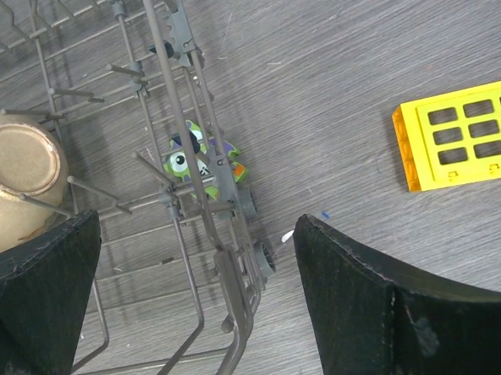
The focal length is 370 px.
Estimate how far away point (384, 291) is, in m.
0.077
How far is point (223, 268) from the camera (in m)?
0.172
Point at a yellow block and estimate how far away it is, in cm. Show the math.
Pixel: (483, 133)
Opposite edges: (477, 87), (497, 177)
Size in the image = sqrt((497 - 477)^2 + (177 - 87)^2) = 92 px
Real size: about 6.3 cm
Depth = focal length * real size / size in the image = 370 * 6.3 / 92 = 25.3 cm
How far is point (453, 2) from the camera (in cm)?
28.3
